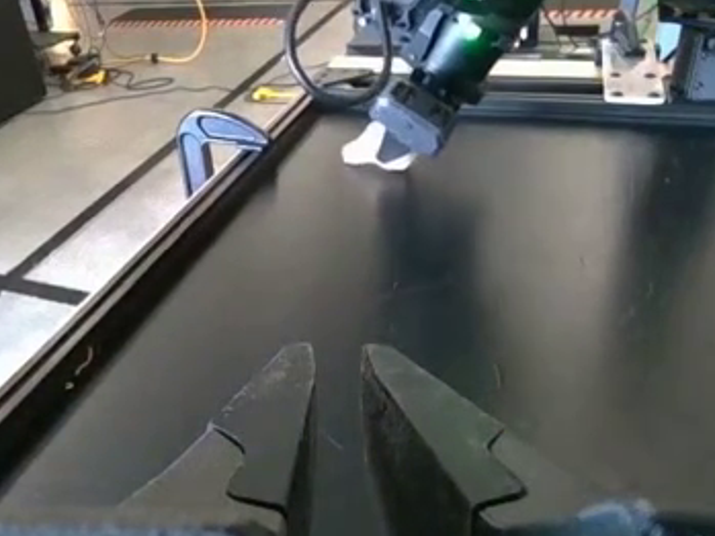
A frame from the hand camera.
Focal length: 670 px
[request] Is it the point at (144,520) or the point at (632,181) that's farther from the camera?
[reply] the point at (632,181)
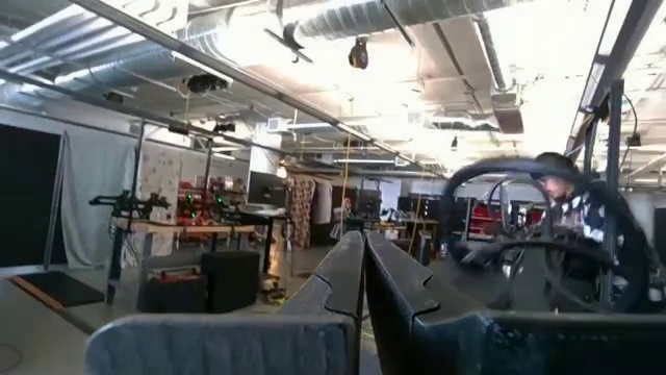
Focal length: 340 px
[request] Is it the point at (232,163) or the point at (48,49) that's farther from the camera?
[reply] the point at (232,163)
